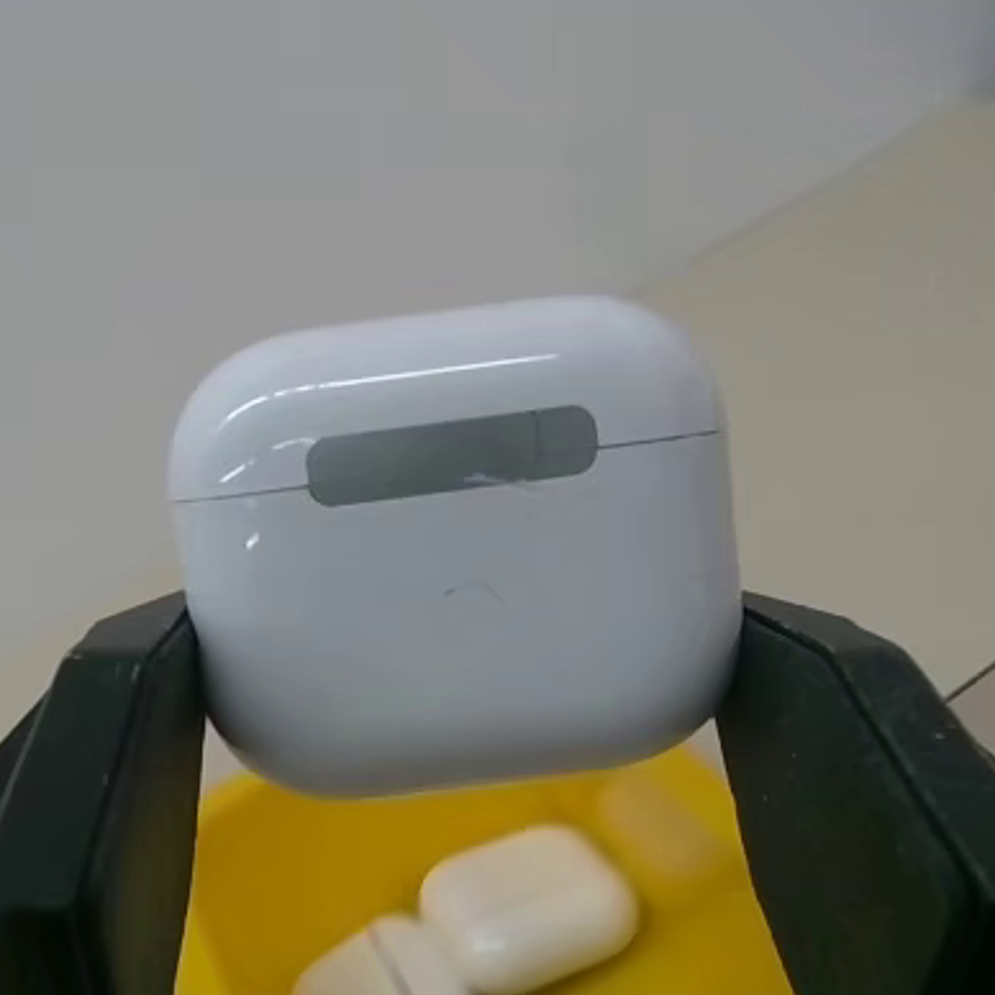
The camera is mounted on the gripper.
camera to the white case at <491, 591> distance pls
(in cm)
About 8.5 cm.
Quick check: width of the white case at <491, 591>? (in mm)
It's about 47 mm across.
